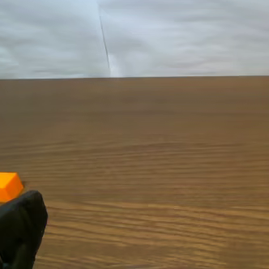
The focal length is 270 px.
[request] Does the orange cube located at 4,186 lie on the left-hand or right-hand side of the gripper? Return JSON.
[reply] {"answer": "left"}
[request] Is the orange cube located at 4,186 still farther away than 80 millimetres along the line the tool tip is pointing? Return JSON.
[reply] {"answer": true}
